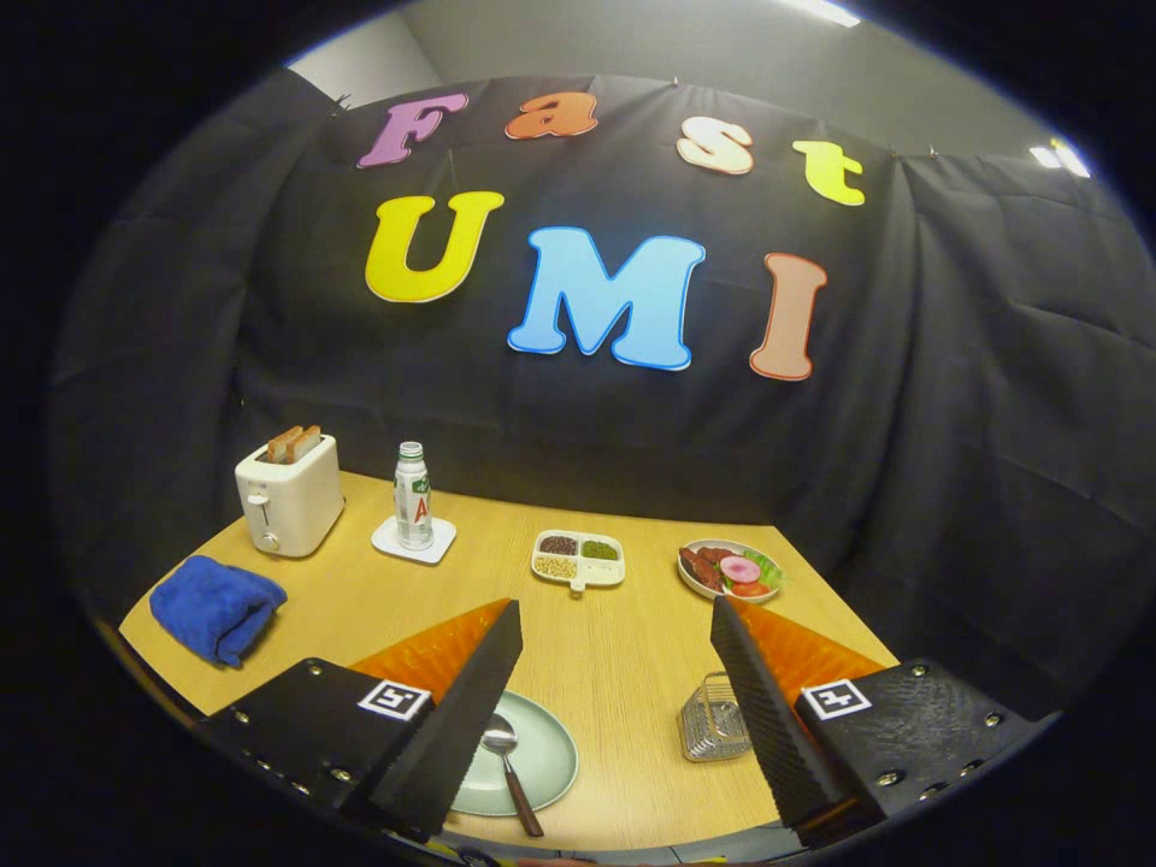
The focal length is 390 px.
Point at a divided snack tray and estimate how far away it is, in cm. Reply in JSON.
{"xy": [579, 559], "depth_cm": 64.5}
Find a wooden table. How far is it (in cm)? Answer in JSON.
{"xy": [615, 650], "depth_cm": 45.1}
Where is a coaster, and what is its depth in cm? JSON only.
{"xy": [436, 544], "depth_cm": 60.5}
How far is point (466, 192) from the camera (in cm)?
58.8
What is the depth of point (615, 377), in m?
0.74
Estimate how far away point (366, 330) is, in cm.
67.7
